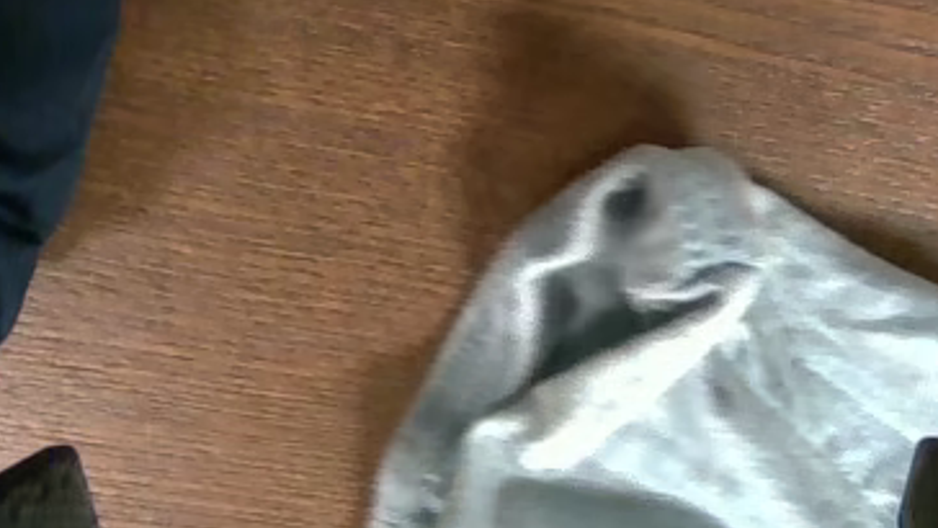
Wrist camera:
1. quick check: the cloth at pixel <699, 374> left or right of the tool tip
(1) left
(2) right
(2)
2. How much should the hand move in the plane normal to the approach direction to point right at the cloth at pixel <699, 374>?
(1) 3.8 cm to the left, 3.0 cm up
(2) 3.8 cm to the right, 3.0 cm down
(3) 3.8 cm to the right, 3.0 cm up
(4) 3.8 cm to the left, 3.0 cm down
(2)
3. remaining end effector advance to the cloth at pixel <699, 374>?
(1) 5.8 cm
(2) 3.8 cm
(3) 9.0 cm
(1)
